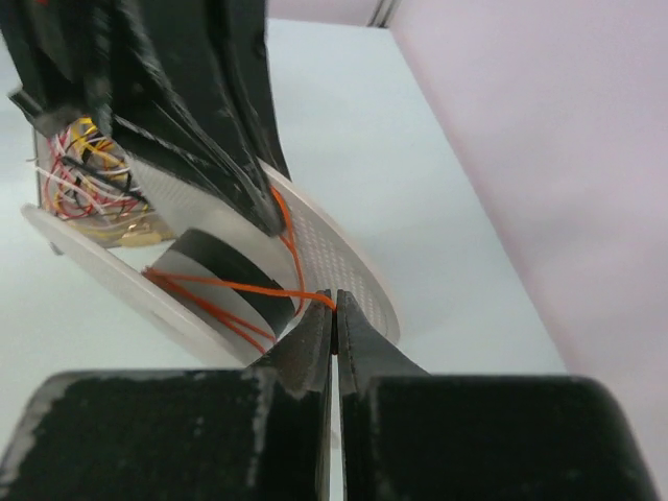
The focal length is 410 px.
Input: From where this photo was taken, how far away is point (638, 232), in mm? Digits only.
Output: 475
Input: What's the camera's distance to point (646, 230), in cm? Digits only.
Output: 46.7
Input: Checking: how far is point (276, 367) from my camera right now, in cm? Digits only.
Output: 8.0
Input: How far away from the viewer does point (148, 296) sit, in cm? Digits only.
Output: 14.8
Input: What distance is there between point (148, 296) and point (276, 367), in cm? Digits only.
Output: 8.8
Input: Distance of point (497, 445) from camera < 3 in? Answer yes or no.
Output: yes
